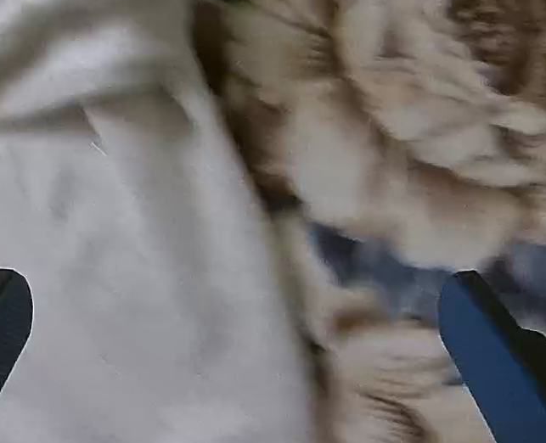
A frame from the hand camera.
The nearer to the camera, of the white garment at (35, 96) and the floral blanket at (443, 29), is the floral blanket.
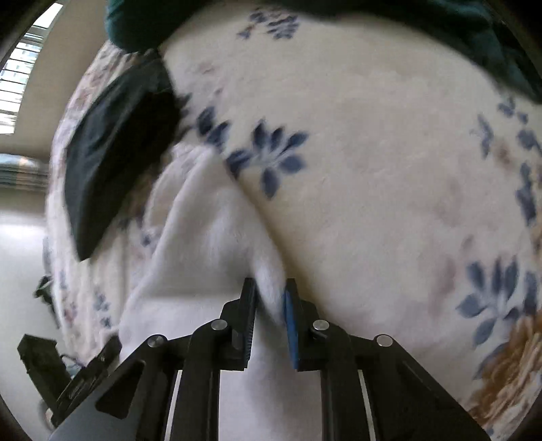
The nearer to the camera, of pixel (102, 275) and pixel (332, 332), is pixel (332, 332).
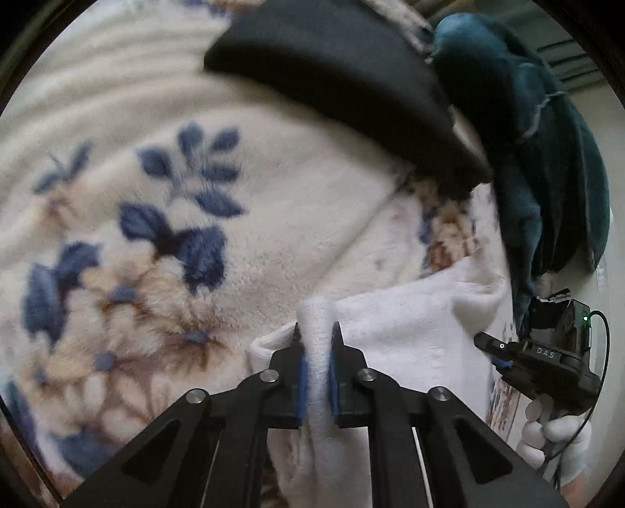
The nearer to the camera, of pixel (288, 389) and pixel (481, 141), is pixel (288, 389).
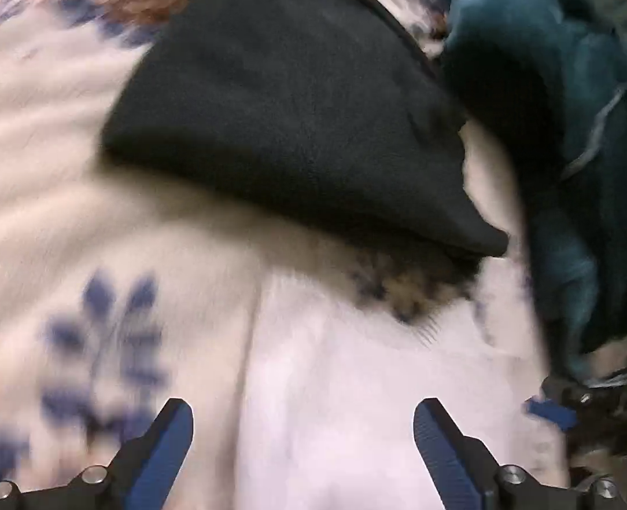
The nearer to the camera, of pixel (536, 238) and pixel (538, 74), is pixel (538, 74).
